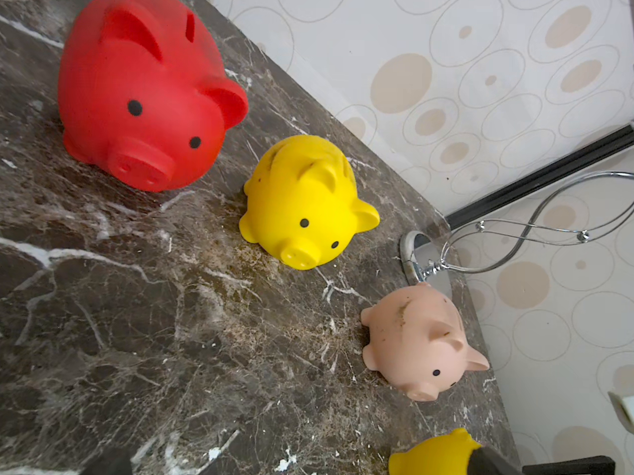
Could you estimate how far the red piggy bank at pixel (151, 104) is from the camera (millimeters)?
185 millimeters
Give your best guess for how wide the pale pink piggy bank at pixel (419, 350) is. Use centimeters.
10.7 centimeters
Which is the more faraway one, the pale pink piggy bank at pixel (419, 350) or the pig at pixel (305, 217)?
The pale pink piggy bank
